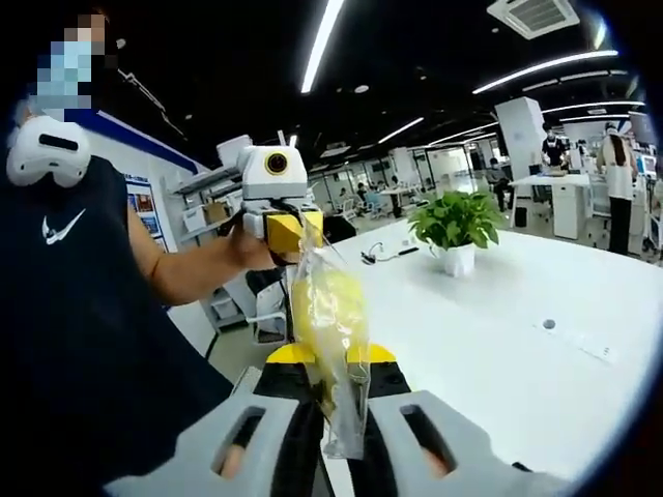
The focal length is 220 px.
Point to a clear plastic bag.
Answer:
(329, 331)

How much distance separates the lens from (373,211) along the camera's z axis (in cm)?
543.3

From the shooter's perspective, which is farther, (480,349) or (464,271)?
(464,271)

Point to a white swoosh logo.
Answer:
(61,233)

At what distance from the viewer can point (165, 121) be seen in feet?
6.038

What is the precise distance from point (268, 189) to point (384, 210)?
5432 millimetres

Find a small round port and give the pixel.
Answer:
[548,324]

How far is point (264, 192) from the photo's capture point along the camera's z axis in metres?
0.229

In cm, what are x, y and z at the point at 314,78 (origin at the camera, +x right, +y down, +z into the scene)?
(-21.8, -195.8, 200.4)

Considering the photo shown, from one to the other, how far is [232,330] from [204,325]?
0.373m

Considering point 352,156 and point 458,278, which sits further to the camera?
point 352,156

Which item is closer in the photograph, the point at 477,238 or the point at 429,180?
the point at 477,238

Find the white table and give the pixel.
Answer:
(539,352)

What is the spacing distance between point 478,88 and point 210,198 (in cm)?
498.6

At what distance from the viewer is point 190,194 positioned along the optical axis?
2.473 meters

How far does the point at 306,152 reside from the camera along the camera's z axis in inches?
203.37

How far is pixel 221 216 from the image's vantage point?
212.3 cm

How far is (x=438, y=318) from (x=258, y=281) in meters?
1.301

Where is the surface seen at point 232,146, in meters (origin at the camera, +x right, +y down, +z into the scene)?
(-1.149, -1.130, 2.128)

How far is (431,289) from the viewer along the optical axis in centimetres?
72.4

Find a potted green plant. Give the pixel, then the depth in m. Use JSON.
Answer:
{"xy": [456, 230], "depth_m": 0.622}

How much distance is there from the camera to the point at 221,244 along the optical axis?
12.45 inches
